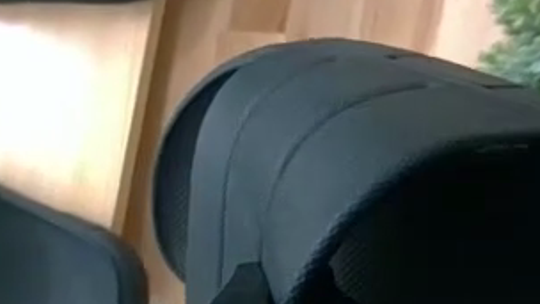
lens-to-spot at [512, 168] distance: 0.144 meters.
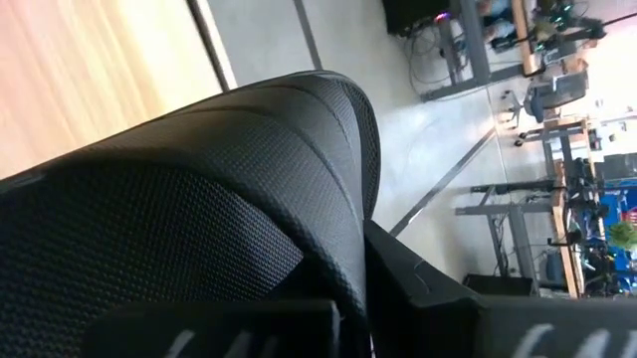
lens-to-spot at [549, 231] distance: 3.083 meters.
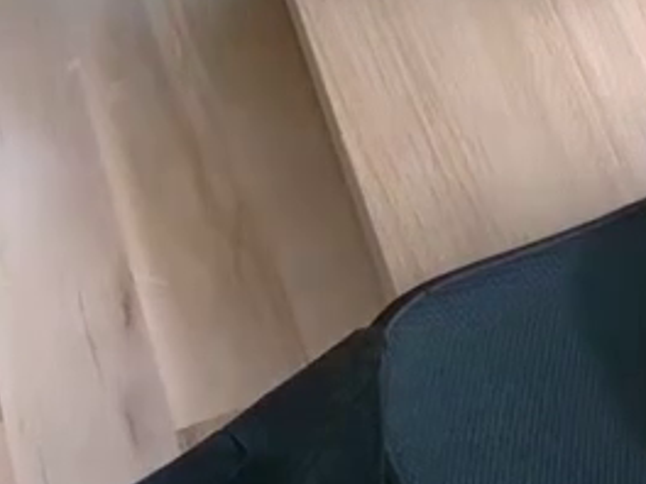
lens-to-spot at [187, 8] distance: 0.307 meters.
